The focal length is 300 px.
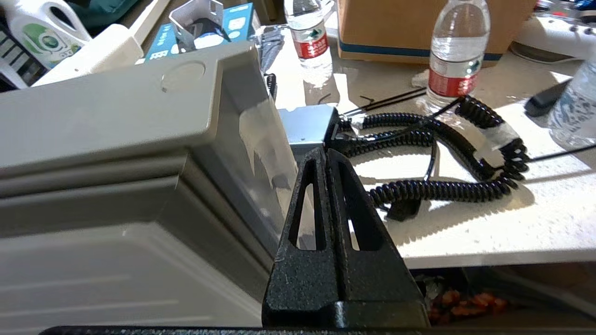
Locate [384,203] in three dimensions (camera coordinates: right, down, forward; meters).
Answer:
(0.092, 0.040, 0.330)

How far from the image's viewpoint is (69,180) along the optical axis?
0.113 m

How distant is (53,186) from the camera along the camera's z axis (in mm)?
116

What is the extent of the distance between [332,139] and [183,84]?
275mm

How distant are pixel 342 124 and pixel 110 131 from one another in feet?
1.166

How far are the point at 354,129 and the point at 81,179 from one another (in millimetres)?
377

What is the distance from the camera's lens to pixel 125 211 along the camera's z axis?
0.123 metres

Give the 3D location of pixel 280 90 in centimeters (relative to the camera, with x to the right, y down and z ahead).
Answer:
(-3.8, -14.5, 56.8)

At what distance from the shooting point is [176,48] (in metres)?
0.647

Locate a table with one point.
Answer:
(512, 224)

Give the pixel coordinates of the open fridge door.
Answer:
(116, 139)

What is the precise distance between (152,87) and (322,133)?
255 millimetres

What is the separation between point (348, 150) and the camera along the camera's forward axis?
1.305ft

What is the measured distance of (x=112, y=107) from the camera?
0.125m

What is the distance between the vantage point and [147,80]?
13.3 cm

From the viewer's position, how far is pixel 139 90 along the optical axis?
129mm

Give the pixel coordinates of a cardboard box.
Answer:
[387,23]

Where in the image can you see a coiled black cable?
(442, 188)
